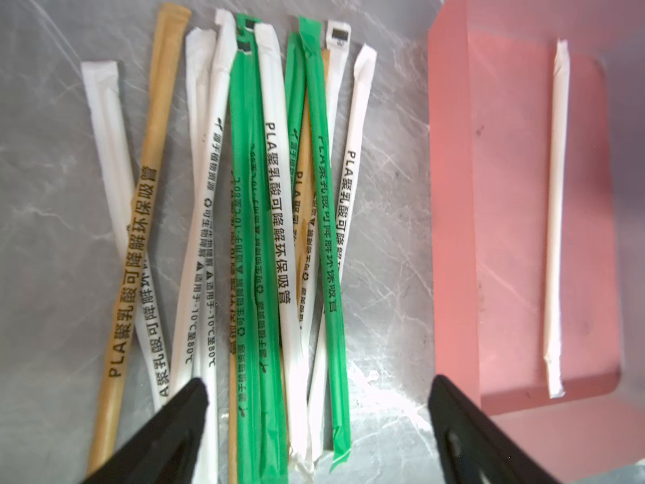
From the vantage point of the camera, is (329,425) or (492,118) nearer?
(329,425)

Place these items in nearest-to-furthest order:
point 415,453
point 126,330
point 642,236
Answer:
point 126,330
point 415,453
point 642,236

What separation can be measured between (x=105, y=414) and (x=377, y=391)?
5.41 inches

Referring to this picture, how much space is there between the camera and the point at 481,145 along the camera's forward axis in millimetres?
186

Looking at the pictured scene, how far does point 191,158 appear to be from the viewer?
145mm

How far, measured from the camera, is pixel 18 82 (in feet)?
0.42

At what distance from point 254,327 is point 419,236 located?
0.370 feet

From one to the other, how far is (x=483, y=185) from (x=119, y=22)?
0.23 m

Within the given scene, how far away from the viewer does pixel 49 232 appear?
0.420 ft

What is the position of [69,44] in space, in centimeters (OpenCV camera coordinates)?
(-12.6, -9.2, 13.2)

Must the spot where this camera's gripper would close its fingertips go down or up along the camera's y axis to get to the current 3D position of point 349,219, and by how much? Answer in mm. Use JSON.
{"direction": "up", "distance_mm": 62}

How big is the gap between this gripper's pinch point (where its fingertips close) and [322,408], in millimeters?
73

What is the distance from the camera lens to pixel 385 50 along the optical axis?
0.17 meters

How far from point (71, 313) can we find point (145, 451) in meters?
0.11

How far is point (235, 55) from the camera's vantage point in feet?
0.47

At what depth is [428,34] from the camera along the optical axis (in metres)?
0.18

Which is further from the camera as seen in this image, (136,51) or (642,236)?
(642,236)

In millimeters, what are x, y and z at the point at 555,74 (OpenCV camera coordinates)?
(176, -119, 203)

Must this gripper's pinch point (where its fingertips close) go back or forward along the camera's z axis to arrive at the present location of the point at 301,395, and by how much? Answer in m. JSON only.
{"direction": "forward", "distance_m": 0.049}

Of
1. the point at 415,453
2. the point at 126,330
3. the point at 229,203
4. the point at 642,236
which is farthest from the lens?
the point at 642,236

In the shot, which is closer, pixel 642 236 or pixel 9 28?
pixel 9 28

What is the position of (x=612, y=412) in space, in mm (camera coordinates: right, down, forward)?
(211, 115, 198)

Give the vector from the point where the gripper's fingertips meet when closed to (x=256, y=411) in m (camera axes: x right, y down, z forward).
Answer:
(-0.034, 0.033, 0.045)

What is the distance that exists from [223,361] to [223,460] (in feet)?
0.16

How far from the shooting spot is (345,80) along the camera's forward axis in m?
0.17

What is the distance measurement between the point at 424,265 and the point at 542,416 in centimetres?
13.0

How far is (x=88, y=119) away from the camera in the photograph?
13.4cm
